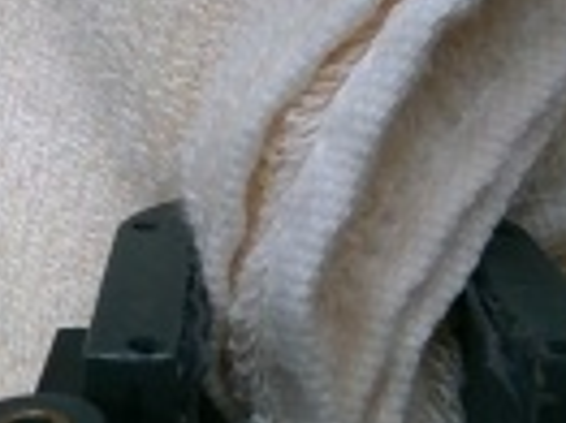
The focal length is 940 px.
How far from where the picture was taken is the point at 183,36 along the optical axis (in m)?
0.09

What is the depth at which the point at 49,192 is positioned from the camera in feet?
0.32

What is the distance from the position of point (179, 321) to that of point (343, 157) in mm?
19

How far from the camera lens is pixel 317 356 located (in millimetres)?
78

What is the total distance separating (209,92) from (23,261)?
2.7cm

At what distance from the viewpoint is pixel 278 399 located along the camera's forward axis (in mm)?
80

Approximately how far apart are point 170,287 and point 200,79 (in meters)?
0.02

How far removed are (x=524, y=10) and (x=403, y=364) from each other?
0.03 m

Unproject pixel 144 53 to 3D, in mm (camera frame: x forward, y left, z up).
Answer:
(95, 14, 16)

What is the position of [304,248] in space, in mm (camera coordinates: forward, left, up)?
(77, -2, -3)

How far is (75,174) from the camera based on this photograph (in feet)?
0.32

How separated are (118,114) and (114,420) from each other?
35 millimetres

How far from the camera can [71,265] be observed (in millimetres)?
96

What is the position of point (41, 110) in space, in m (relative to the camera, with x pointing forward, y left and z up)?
(0.101, 0.026, 0.011)

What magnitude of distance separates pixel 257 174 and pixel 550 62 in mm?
27

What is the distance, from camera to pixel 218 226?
0.08m

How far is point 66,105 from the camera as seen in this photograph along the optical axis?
99 millimetres

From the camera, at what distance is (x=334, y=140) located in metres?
0.08
